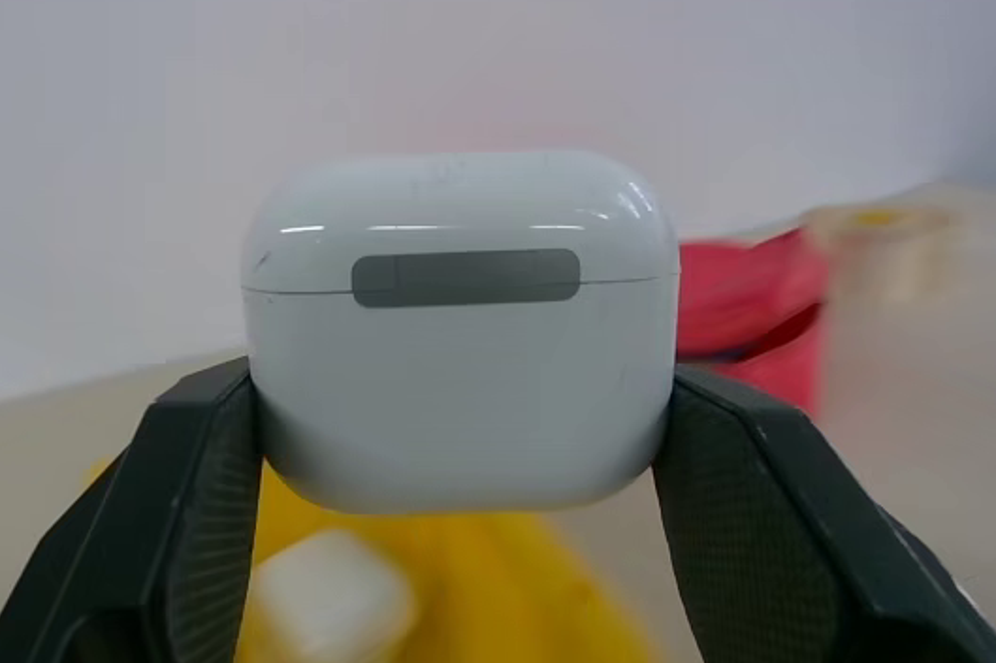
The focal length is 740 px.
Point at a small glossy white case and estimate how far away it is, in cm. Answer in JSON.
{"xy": [458, 315], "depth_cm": 8.3}
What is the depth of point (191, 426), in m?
0.076
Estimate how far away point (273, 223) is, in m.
0.084
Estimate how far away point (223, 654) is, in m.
0.074
